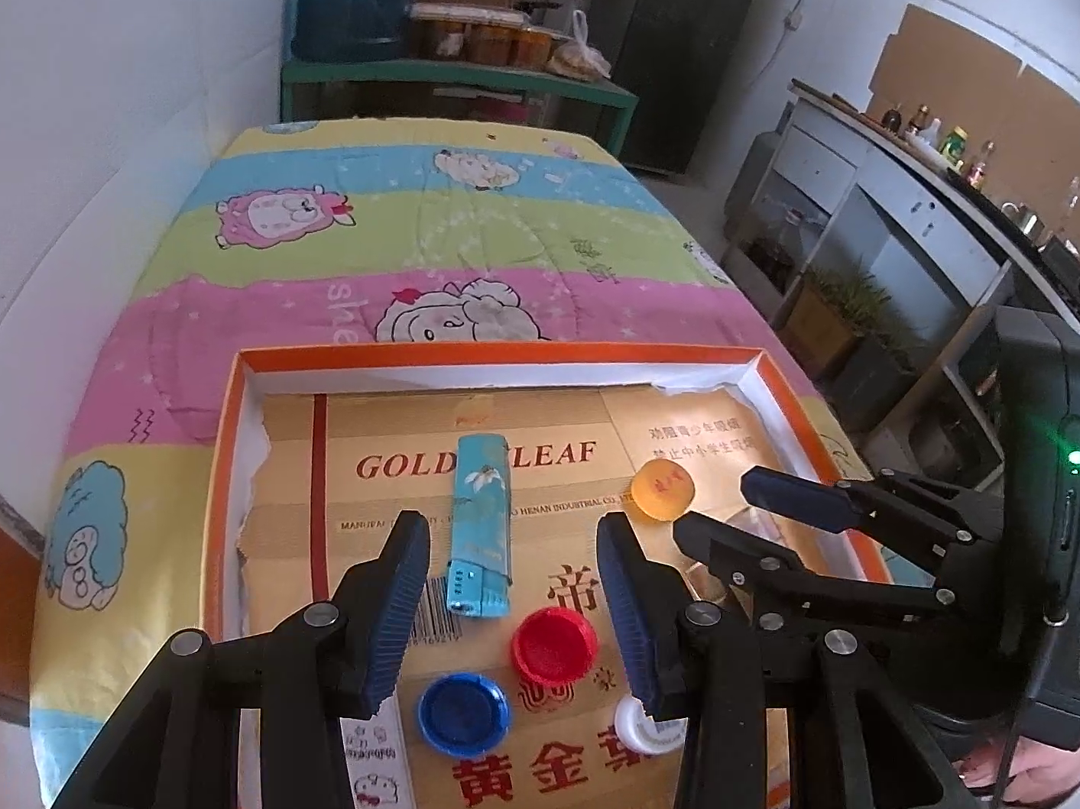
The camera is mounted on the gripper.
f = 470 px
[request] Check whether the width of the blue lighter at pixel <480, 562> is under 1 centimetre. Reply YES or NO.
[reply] NO.
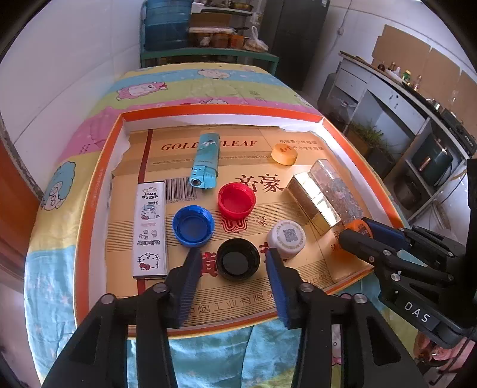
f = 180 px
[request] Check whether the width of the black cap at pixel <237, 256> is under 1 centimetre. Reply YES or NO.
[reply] NO.
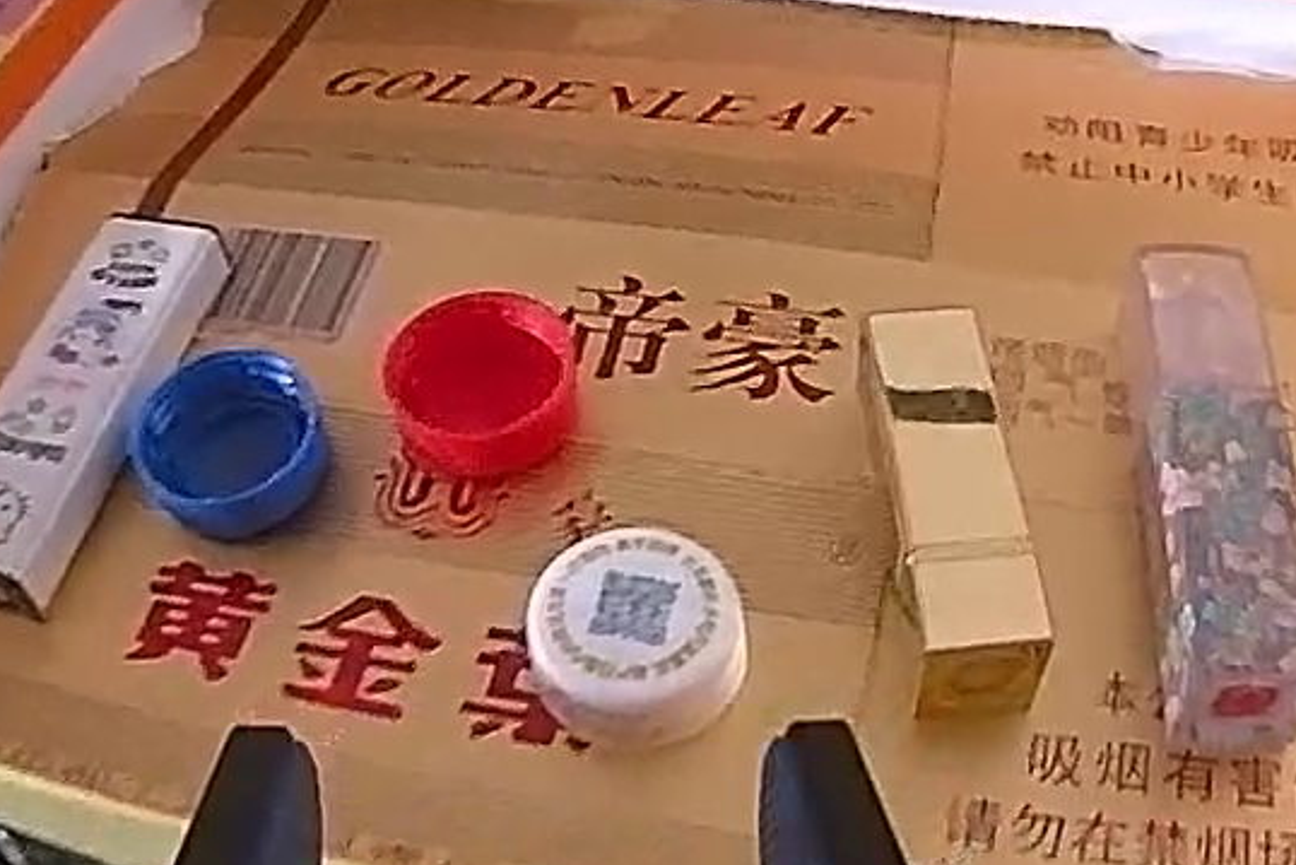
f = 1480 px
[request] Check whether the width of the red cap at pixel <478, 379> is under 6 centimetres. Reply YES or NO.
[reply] YES.
